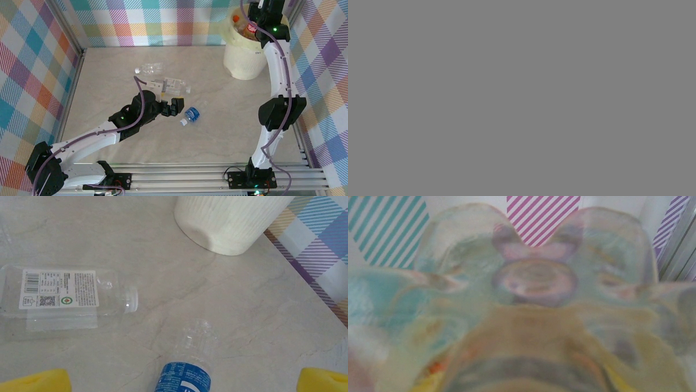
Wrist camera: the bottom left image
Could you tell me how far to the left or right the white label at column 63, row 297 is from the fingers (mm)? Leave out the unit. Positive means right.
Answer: -143
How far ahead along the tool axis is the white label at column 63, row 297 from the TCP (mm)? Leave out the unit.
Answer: 176
